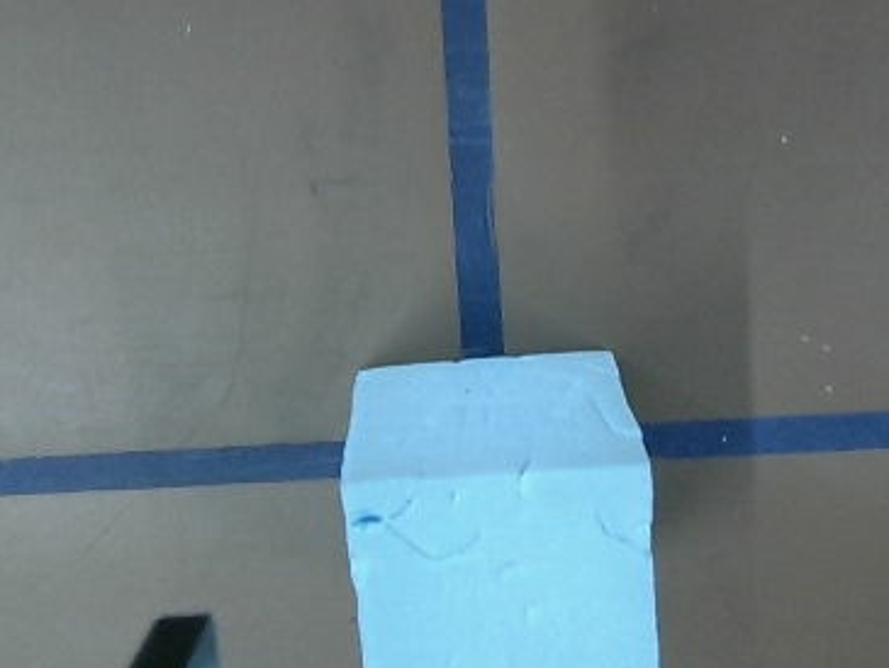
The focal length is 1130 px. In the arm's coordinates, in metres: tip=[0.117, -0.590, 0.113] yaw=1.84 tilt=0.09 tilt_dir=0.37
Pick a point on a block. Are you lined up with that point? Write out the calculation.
Block: pixel (495, 476)
Going straight down, the gripper lands at: (529, 467)
Error right in the picture ≈ -0.006 m
Error up in the picture ≈ 0.000 m
Picture right, in the arm's axes = (cos(yaw), sin(yaw)) = (cos(1.84), sin(1.84)) = (-0.266, 0.964)
Picture up, in the arm's axes = (-sin(yaw), cos(yaw)) = (-0.964, -0.266)
Move = error right · picture right + error up · picture up = -0.006 · (-0.266, 0.964) + 0.000 · (-0.964, -0.266) = (0.002, -0.006) m
Goal = tip + move = (0.117, -0.590) + (0.002, -0.006) = (0.119, -0.596) m
Distance to move = √(0.002² + (-0.006)²) = 0.006 m
Lined up (within 0.02 m)? 0.006 < 0.02, so yes
